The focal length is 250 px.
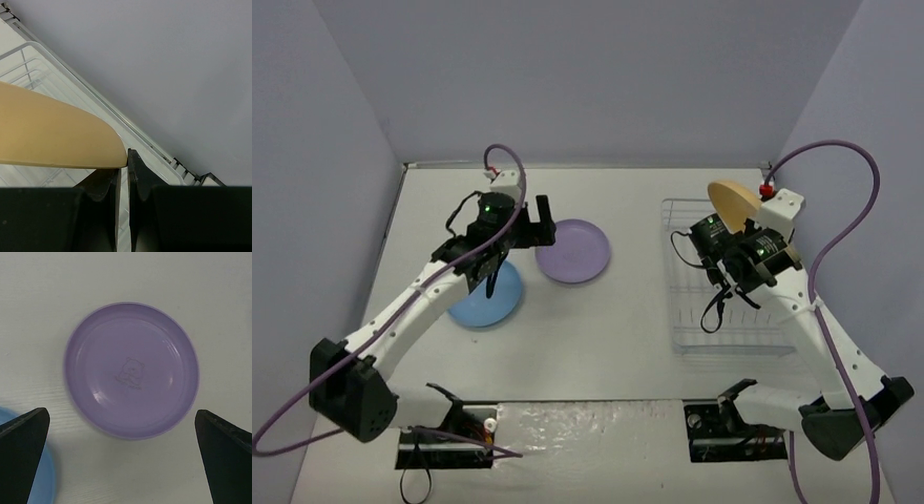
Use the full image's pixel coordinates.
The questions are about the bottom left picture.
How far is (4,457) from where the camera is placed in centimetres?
10.0

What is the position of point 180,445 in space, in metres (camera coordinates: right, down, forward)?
(0.082, 0.101, 0.370)

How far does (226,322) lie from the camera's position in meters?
0.433

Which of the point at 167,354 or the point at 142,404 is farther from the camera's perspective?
the point at 167,354

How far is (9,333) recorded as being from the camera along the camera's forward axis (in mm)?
347

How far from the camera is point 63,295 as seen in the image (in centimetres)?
37.5

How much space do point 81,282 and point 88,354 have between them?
0.114 m

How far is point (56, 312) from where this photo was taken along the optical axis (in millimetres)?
367

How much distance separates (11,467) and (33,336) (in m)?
0.278

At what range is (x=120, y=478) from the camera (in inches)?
13.45

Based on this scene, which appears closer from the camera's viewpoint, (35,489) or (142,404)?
(35,489)

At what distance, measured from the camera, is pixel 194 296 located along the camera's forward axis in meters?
0.427

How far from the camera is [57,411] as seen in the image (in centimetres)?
34.1

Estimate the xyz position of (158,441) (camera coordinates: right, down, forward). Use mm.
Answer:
(48, 94, 364)

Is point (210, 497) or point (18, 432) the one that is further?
point (210, 497)

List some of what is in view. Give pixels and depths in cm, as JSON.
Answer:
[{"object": "lavender plate", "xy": [130, 372], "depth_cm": 37.3}]

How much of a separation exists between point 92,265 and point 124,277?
0.053 m

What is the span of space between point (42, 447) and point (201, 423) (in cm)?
9.1
